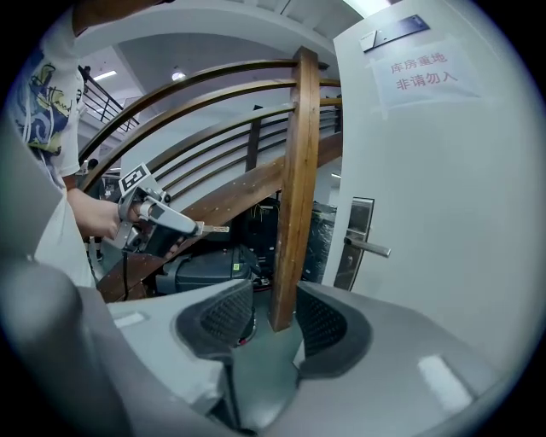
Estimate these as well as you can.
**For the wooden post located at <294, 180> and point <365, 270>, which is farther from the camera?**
The wooden post located at <294, 180>

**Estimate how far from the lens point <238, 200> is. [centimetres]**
72.6 cm

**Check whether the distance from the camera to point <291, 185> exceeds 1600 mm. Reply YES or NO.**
NO

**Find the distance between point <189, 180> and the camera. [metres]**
1.612 m

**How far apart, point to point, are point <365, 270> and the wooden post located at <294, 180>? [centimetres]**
53.9 cm

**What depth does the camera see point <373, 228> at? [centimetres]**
31.3 cm

